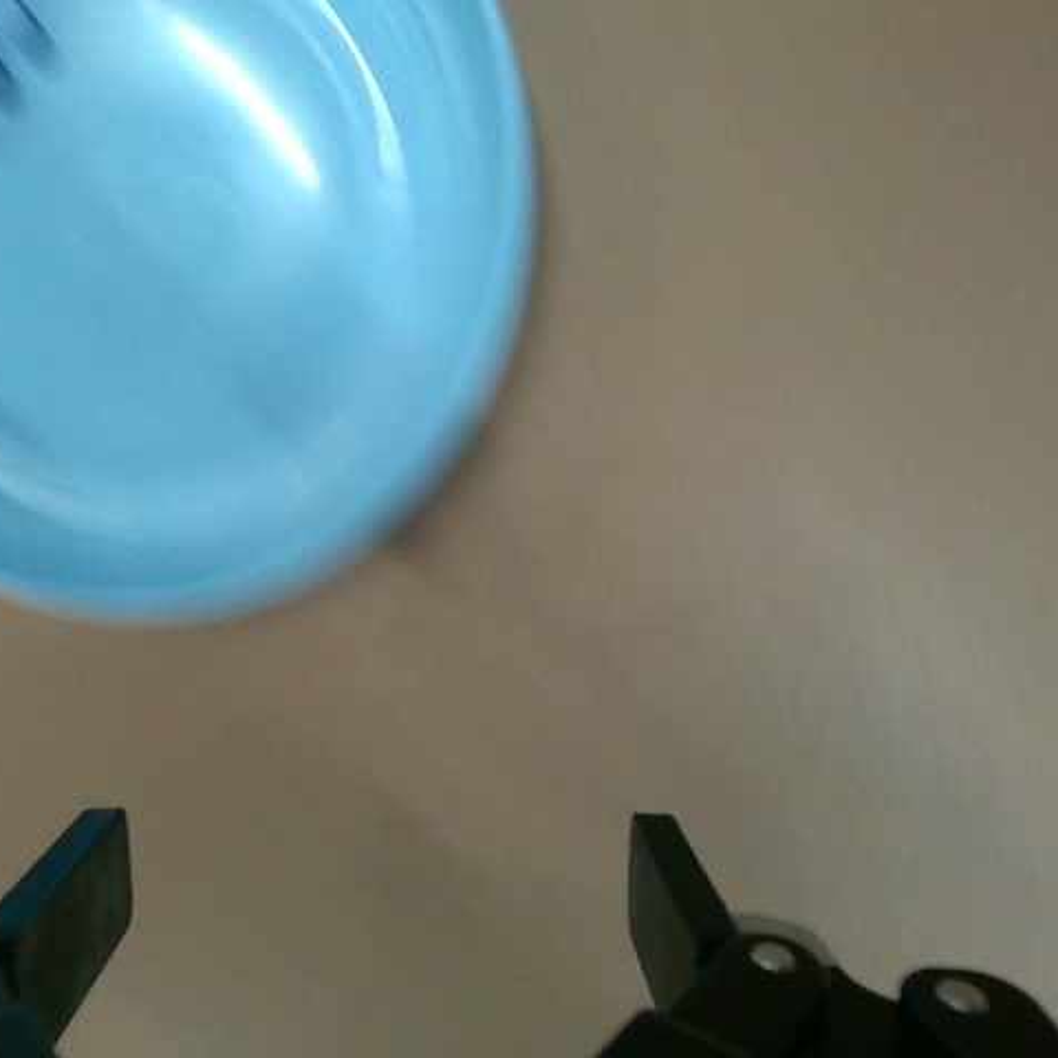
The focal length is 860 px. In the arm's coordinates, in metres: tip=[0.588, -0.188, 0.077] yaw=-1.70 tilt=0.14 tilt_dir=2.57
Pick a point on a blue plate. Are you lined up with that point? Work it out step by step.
Blue plate: at (133, 296)
Spot straight below the gripper: (413, 693)
Offset right in the image ≈ -0.070 m
Offset up in the image ≈ 0.111 m
Image right, in the arm's axes = (cos(yaw), sin(yaw)) = (cos(-1.70), sin(-1.70)) = (-0.129, -0.992)
Image up, in the arm's axes = (-sin(yaw), cos(yaw)) = (0.992, -0.129)
Move = offset right × image right + offset up × image up = -0.070 × (-0.129, -0.992) + 0.111 × (0.992, -0.129) = (0.119, 0.055) m
Goal = tip + move = (0.588, -0.188) + (0.119, 0.055) = (0.707, -0.133) m
Length of the move = √(0.119² + 0.055²) = 0.131 m
Lined up (within 0.02 m)? 0.131 ≥ 0.02, so no
